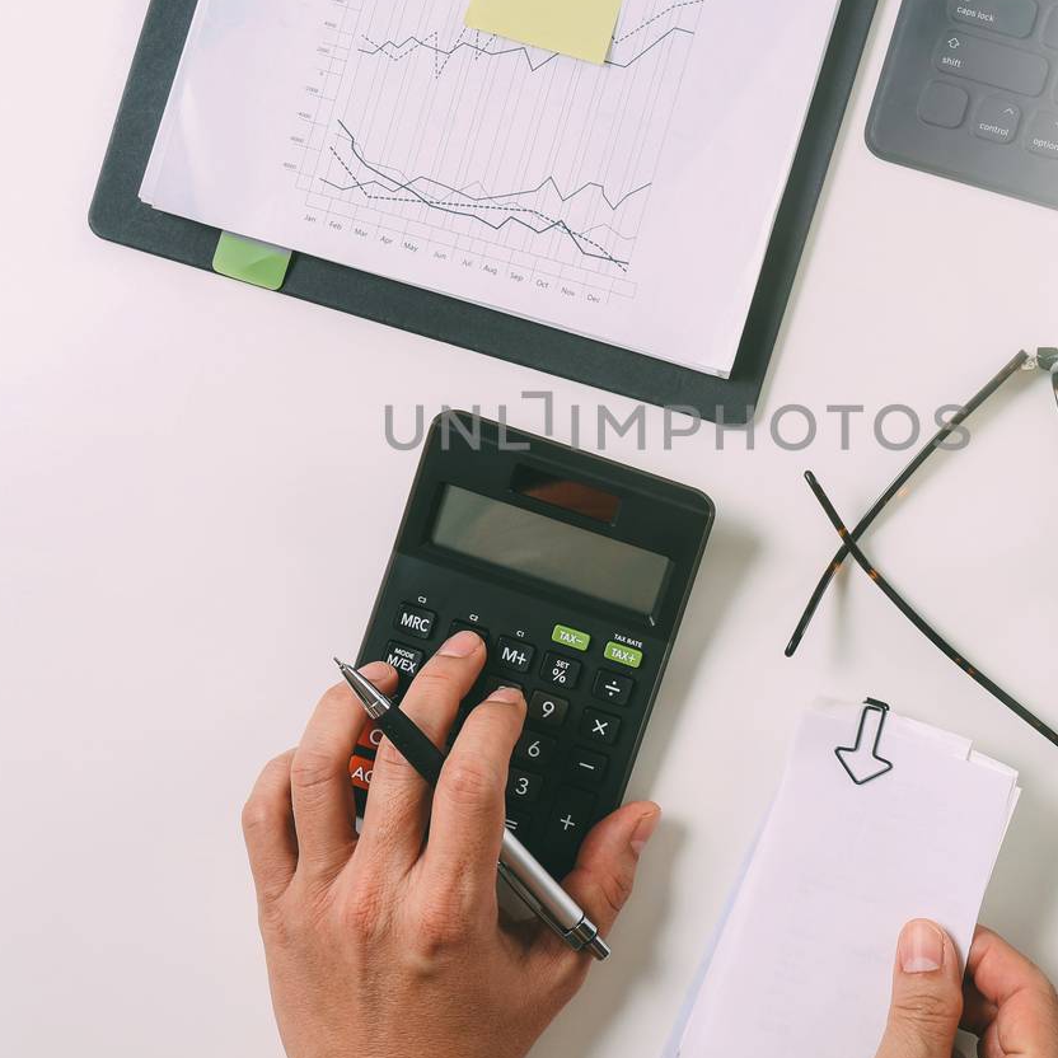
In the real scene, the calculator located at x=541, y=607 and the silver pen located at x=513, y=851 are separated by 82 millimeters, point to point.
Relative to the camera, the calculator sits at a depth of 533 millimeters.
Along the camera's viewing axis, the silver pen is 516 millimeters out.
